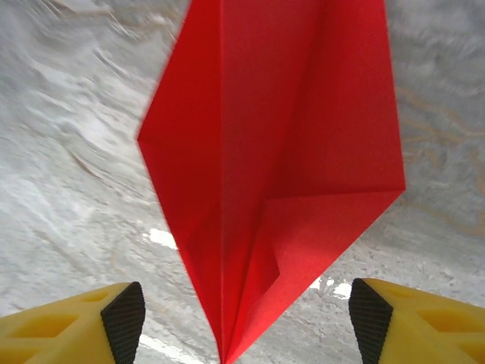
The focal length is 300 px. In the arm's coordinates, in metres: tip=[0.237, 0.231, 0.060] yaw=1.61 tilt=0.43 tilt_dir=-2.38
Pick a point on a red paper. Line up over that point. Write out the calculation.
Red paper: pixel (261, 220)
Going straight down, the gripper lands at: (271, 253)
Offset right in the picture ~ -0.003 m
Offset up in the picture ~ 0.014 m
Picture right, in the arm's axes = (cos(yaw), sin(yaw)) = (cos(1.61), sin(1.61)) = (-0.039, 0.999)
Picture up, in the arm's axes = (-sin(yaw), cos(yaw)) = (-0.999, -0.039)
Move = offset right * picture right + offset up * picture up = -0.003 * (-0.039, 0.999) + 0.014 * (-0.999, -0.039) = (-0.014, -0.004) m
New position = tip + move = (0.237, 0.231) + (-0.014, -0.004) = (0.223, 0.227) m
Distance to move = sqrt((-0.014)**2 + (-0.004)**2) = 0.015 m
Lined up before the move (within 0.02 m)? 0.015 < 0.02, so yes
